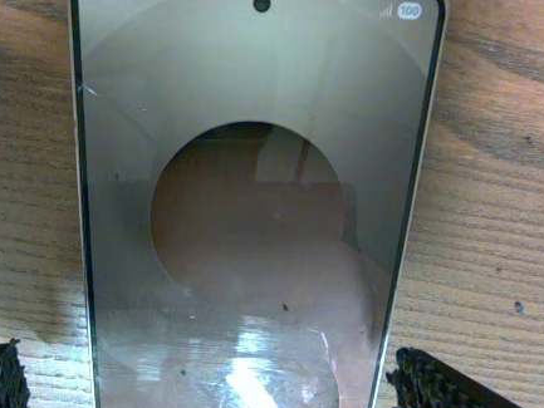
to point at the phone at 255,99 how must the gripper move in left right and up down
[cm] Round it.
1 to the right, 6 up

What is the projected distance from the fingertips to the phone at 255,99 along the approach direction in cm? Round it. Number only.
2

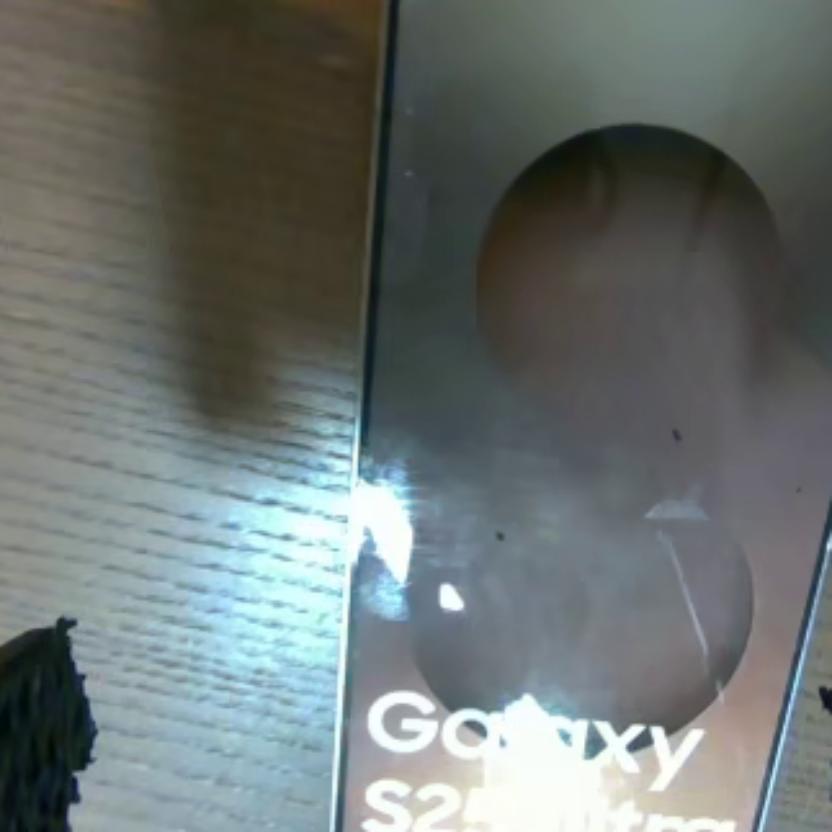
to point at the phone at 658,81 how must the gripper move in left right and up down
[cm] Round it.
2 to the right, 6 up

What is the projected distance from the fingertips to the phone at 658,81 along the approach direction in cm? Round it. Number only.
5

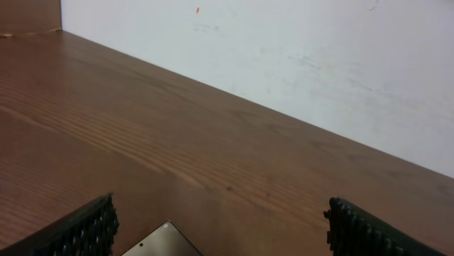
to point at the phone at 166,242 how must the gripper move in left right and up down
[cm] Round it.
7 to the left, 14 down

What is the projected distance from the fingertips to the phone at 166,242 along the approach direction in cm? Round it. Number only.
9

